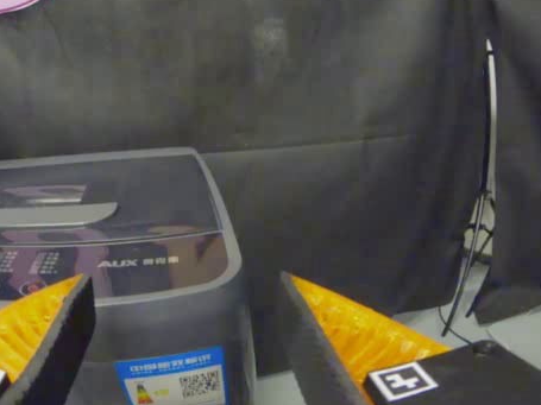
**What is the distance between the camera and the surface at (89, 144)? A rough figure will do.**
0.61 meters from the camera.

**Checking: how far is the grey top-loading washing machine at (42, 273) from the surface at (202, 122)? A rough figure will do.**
It's about 0.50 meters.

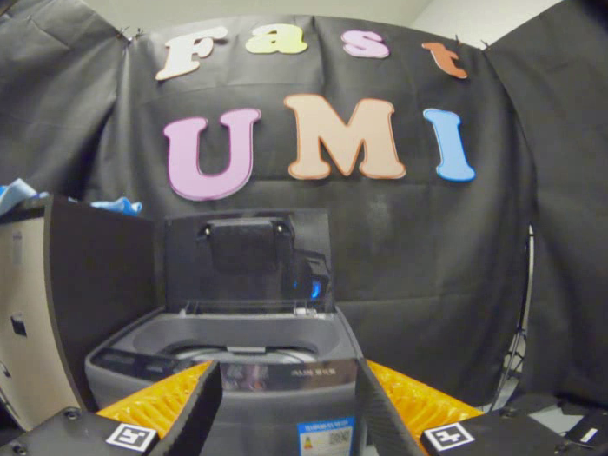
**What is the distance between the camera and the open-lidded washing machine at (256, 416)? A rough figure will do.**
0.21 meters from the camera.

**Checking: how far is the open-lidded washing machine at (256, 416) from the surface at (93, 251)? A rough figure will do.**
It's about 0.32 meters.

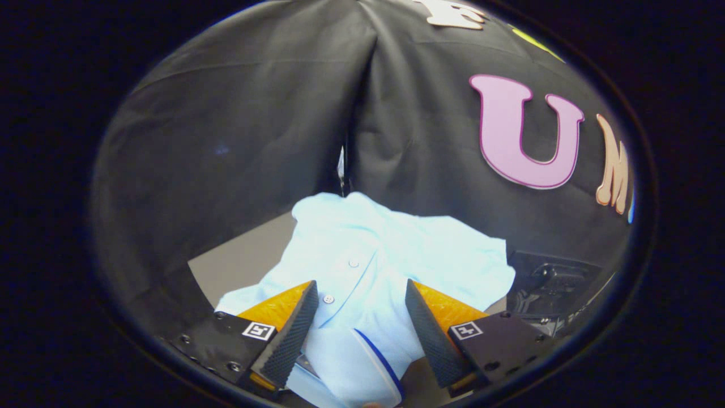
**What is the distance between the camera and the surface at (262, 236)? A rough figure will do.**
0.27 meters from the camera.

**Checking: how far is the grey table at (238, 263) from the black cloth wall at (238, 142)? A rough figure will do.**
It's about 0.21 meters.

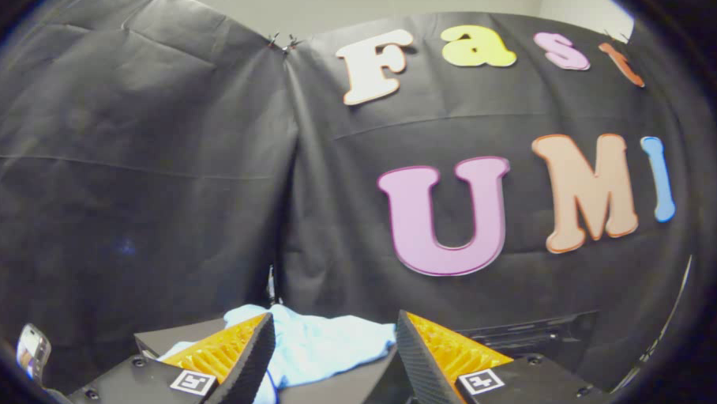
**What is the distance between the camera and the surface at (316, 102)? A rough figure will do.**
0.76 meters from the camera.

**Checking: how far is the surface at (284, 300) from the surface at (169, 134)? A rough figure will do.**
It's about 0.57 meters.

